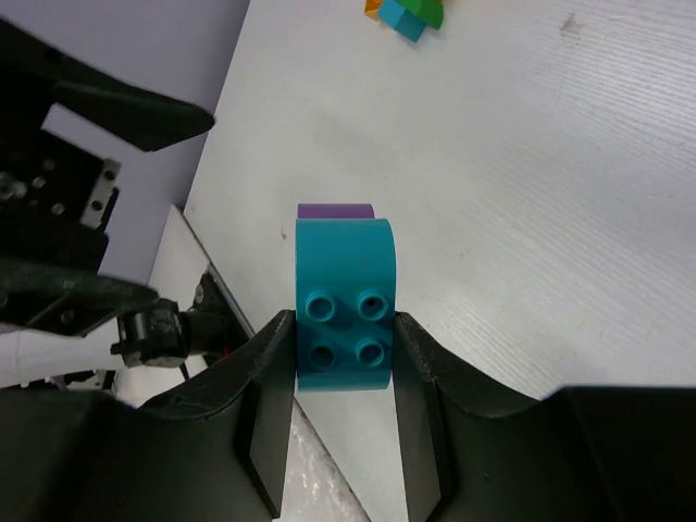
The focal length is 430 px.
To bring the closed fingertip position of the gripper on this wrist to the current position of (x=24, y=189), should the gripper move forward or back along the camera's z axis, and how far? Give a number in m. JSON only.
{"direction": "forward", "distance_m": 0.065}

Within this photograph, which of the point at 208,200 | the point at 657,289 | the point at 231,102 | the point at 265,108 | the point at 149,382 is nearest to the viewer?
the point at 657,289

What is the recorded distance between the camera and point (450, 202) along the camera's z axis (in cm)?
35.8

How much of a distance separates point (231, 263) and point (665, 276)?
1.692ft

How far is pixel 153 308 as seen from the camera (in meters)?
0.527

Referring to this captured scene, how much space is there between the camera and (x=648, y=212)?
10.05 inches

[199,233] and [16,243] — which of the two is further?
[199,233]

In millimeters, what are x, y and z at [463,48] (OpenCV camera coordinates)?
(100, -175, 354)

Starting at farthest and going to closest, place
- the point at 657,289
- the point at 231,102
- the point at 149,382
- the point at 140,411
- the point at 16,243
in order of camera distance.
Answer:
the point at 149,382 > the point at 231,102 > the point at 657,289 > the point at 16,243 > the point at 140,411

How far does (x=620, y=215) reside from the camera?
26.6 cm

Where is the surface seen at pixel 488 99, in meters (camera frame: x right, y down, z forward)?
(0.114, -0.126, 0.335)

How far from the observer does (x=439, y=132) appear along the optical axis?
36.8cm

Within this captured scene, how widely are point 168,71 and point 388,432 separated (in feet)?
1.972

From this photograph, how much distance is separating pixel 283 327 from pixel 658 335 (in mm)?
239

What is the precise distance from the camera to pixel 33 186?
218mm

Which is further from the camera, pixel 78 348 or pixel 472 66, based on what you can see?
pixel 78 348

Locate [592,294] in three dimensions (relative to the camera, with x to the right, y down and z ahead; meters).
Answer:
(0.161, 0.023, 0.276)

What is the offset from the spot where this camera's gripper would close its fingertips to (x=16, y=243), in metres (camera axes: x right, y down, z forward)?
(-0.161, -0.029, 0.059)

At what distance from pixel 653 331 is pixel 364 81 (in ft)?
1.095

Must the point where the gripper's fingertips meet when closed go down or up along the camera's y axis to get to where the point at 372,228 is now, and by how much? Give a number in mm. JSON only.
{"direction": "up", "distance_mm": 31}

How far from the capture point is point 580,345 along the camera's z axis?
280 millimetres

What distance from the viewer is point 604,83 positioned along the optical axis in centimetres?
27.5

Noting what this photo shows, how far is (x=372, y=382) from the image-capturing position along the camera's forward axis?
0.140 m

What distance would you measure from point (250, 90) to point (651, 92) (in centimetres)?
49.2

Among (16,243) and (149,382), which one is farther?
(149,382)

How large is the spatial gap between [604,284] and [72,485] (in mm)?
303

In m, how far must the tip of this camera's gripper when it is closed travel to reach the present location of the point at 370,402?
0.292
